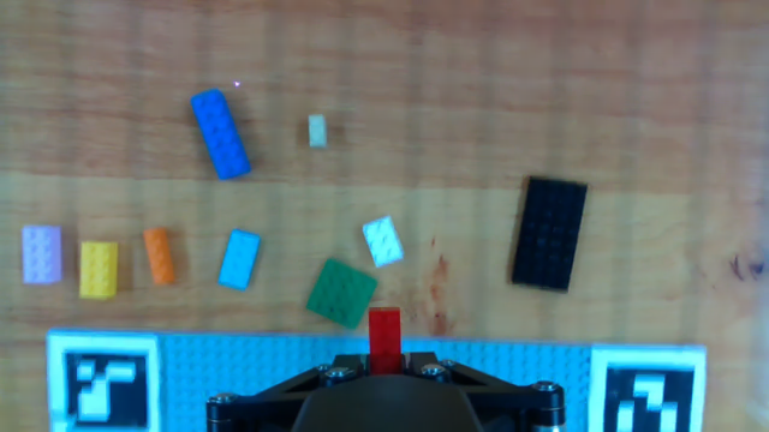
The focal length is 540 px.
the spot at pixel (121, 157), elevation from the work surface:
0 cm
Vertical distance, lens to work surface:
31 cm
